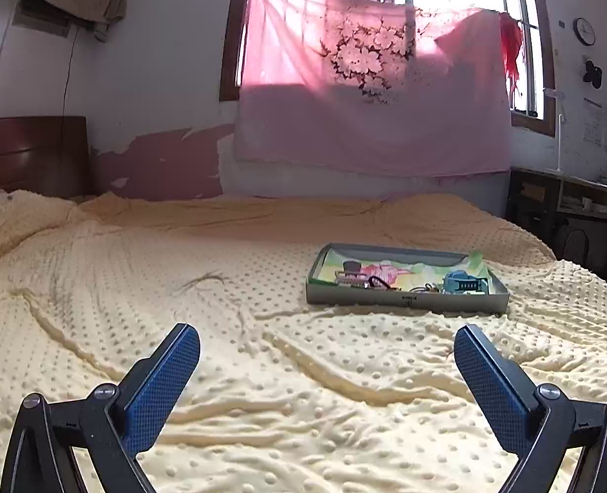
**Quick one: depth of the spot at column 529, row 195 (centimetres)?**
110.5 cm

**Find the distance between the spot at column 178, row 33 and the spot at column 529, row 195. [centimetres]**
193.0 cm

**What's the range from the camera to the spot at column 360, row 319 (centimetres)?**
43.2 cm

